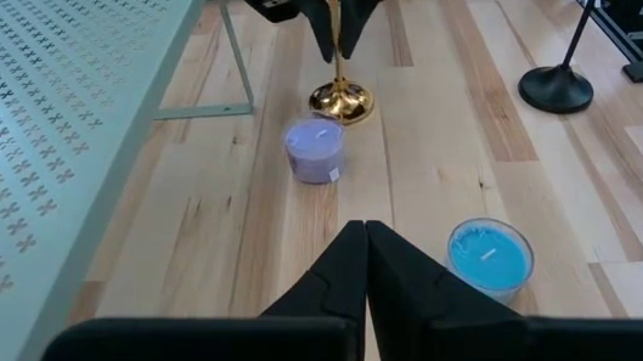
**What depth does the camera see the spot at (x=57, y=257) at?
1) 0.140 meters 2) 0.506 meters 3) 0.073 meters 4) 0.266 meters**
1)

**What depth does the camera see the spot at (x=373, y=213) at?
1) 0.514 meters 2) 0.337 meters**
2)

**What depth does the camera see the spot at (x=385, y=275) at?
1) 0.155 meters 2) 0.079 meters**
2)

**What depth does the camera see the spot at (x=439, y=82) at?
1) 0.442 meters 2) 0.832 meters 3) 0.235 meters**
1)

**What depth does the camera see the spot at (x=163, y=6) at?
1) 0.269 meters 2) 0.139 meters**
1)

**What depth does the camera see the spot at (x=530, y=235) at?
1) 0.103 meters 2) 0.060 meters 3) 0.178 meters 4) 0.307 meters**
4)

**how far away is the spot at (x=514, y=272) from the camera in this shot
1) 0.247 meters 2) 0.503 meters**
1)

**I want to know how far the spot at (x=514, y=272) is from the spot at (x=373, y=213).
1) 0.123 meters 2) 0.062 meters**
1)

